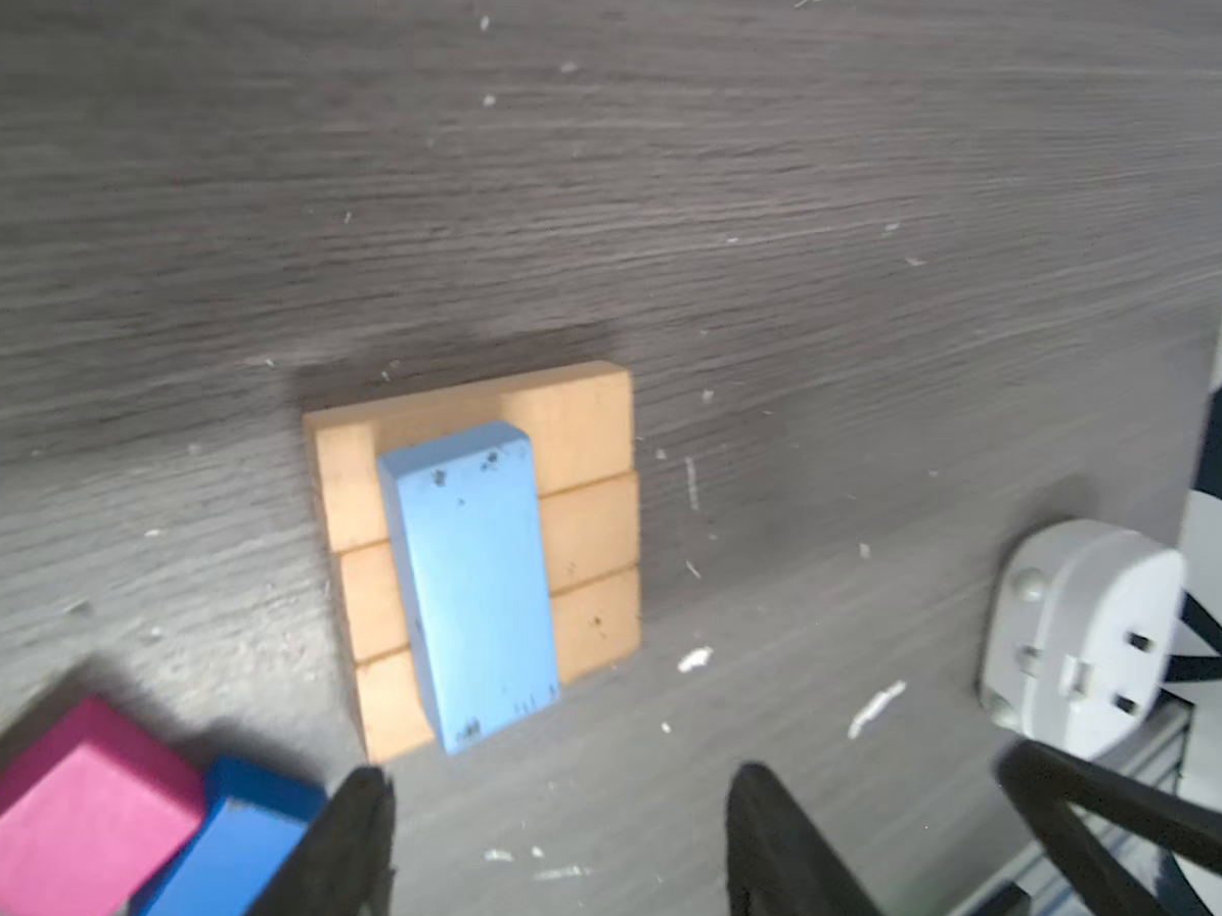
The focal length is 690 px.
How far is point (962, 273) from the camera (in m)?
0.247
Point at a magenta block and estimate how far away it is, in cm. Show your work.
Pixel: (95, 805)
Endpoints: (9, 767), (132, 892)
Span in the image = sqrt((132 - 9)**2 + (892 - 767)**2) = 175 px
Actual span ~ 3.2 cm
Distance = focal length * actual span / span in the image = 690 * 3.2 / 175 = 12.6 cm
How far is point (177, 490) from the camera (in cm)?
13.4
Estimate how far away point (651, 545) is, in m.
0.199
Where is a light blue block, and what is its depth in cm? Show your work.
Pixel: (457, 485)
Endpoints: (404, 600), (545, 575)
Span in the image = sqrt((545 - 404)**2 + (600 - 575)**2) = 143 px
Actual span ~ 2.9 cm
Distance = focal length * actual span / span in the image = 690 * 2.9 / 143 = 14.0 cm
